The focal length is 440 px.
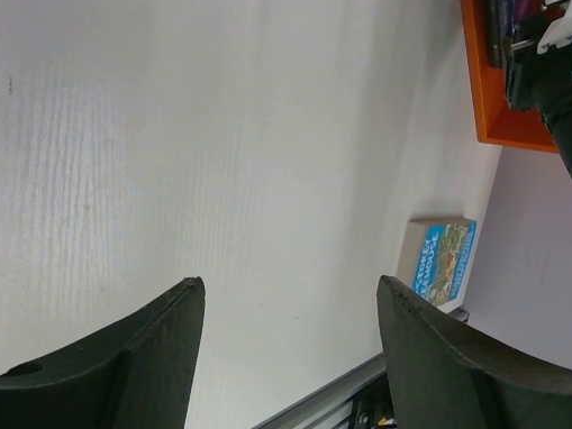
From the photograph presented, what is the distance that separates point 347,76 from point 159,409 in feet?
1.086

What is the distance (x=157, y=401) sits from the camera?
0.320 feet

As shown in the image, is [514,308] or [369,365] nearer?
[369,365]

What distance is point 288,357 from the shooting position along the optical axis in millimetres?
416

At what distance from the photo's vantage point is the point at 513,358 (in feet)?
0.259

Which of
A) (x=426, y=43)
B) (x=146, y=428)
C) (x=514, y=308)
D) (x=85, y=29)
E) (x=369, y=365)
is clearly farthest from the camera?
(x=514, y=308)

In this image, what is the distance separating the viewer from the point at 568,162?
373 mm

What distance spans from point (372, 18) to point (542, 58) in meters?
0.159

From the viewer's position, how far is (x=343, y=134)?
39.1 cm

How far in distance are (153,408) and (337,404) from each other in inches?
18.56

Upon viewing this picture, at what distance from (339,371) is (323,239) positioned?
188 mm

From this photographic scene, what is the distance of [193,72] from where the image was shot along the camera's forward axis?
0.262 meters

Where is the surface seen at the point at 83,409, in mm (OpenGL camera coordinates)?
(-30, -29, -64)

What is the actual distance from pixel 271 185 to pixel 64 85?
0.536 ft

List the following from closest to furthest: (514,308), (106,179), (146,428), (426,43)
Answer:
(146,428)
(106,179)
(426,43)
(514,308)

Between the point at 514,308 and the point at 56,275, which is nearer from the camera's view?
the point at 56,275

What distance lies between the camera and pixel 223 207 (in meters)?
0.306

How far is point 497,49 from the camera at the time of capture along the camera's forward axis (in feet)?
1.788

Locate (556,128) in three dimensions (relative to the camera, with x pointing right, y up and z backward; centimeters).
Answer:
(23.7, 7.5, -38.4)

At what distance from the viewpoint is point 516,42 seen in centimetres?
39.9

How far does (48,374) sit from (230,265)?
257 millimetres

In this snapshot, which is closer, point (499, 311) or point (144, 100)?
point (144, 100)

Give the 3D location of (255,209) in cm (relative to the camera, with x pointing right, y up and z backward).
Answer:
(-2.3, 0.4, -33.1)
